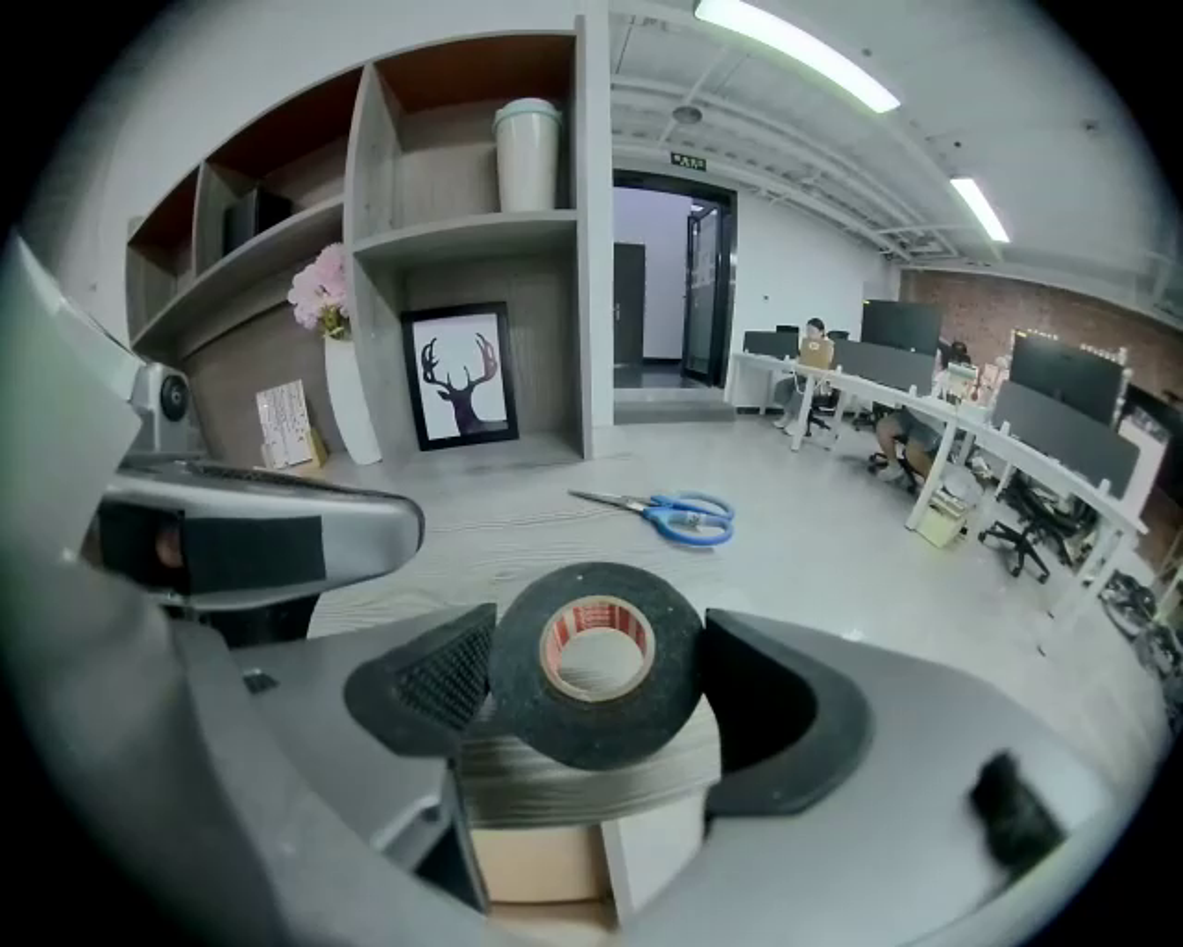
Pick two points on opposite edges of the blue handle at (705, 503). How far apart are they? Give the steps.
True span ≈ 6.8 cm
Opposite edges: (659, 495), (732, 509)
Apparent span = sqrt((732 - 659)^2 + (509 - 495)^2) = 74 px
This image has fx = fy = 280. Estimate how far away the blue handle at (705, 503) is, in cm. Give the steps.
Depth = focal length * true span / apparent span = 280 * 6.8 / 74 = 25.7 cm
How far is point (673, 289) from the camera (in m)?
3.208
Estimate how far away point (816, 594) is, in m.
0.918
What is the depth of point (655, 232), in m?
2.823
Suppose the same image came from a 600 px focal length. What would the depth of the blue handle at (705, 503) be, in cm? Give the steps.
Depth = focal length * true span / apparent span = 600 * 6.8 / 74 = 55.1 cm
